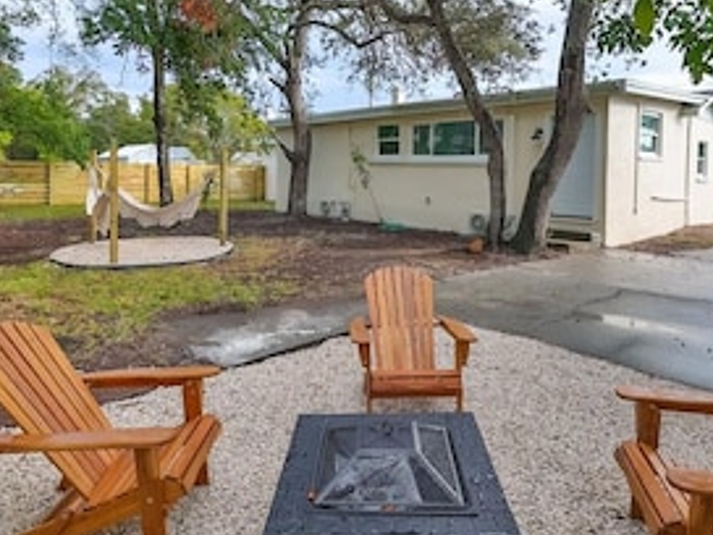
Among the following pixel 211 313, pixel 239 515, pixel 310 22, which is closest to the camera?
pixel 239 515

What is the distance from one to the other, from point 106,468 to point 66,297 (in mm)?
4465

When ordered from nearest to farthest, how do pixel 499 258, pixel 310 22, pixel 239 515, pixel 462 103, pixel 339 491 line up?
pixel 339 491 < pixel 239 515 < pixel 499 258 < pixel 462 103 < pixel 310 22

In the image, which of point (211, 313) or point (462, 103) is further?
point (462, 103)

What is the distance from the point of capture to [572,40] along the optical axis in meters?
8.56

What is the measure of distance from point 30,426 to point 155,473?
1.66ft

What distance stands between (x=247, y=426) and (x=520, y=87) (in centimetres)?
937

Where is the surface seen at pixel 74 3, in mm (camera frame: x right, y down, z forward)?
(-5760, -5477, 12414)

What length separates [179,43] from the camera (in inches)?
491

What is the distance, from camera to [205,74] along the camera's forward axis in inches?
521

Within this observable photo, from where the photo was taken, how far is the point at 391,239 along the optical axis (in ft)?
38.2

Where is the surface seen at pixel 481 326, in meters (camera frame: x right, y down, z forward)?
(1.11, 0.47, 5.63)

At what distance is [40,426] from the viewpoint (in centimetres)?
246

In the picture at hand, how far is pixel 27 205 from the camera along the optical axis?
1842 centimetres

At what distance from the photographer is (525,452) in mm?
3304

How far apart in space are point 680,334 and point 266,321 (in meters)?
3.58

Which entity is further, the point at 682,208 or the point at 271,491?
the point at 682,208

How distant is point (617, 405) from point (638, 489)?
1.64 m

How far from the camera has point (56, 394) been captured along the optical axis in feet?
8.85

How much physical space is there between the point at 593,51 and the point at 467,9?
7.35 feet

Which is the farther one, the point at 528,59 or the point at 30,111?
the point at 30,111

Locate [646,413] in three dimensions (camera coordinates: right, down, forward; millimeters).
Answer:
(1211, 579, 2693)

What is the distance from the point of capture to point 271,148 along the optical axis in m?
20.4
